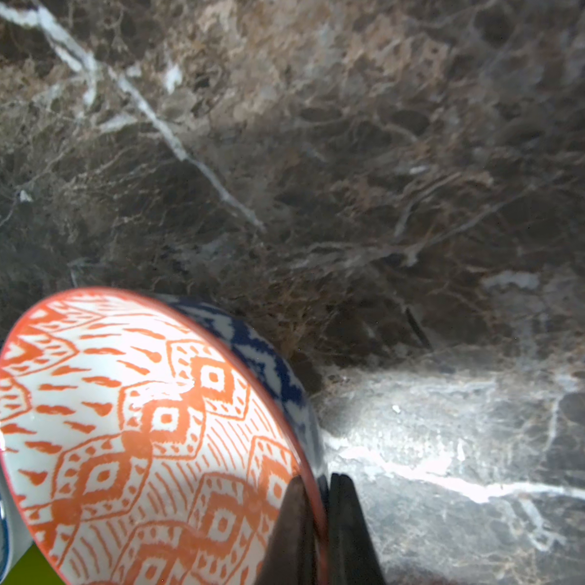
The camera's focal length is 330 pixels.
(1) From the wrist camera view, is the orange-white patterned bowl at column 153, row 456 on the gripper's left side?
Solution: Yes
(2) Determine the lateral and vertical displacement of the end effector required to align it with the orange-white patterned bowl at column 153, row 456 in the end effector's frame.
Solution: Left by 7.0 cm and down by 2.9 cm
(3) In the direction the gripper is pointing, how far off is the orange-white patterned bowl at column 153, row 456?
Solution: ~3.4 cm
